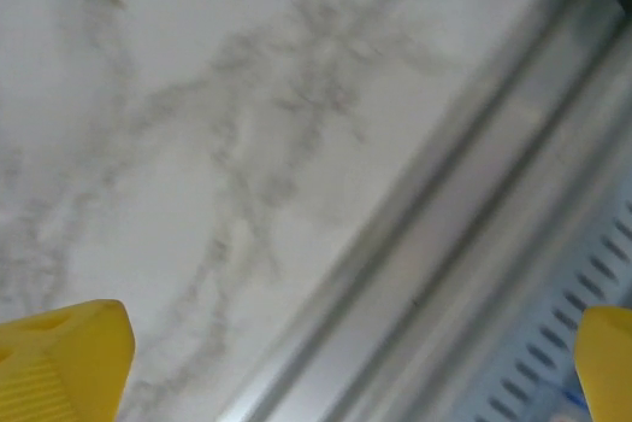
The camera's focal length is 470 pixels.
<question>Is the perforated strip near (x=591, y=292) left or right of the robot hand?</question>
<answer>right</answer>
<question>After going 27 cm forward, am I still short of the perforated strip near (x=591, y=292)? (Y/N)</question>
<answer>N</answer>
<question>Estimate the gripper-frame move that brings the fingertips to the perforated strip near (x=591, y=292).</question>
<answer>12.0 cm right, then 9.3 cm down, then 11.2 cm forward</answer>
